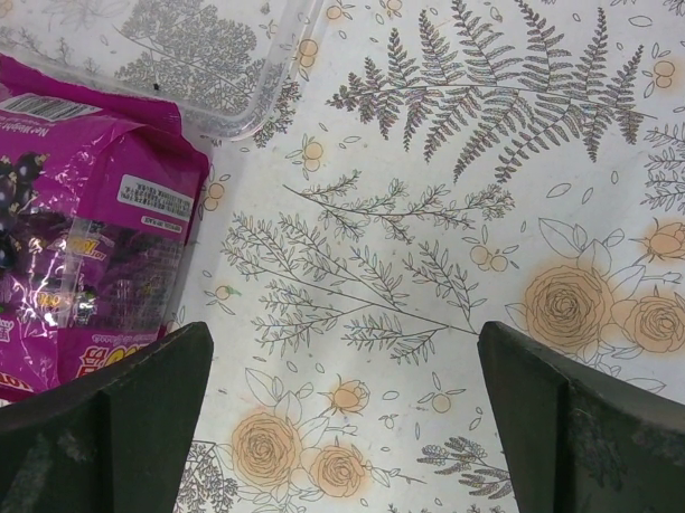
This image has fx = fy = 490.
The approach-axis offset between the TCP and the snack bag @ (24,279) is 5.2 cm.
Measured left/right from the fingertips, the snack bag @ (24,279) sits 14.3 cm to the left.
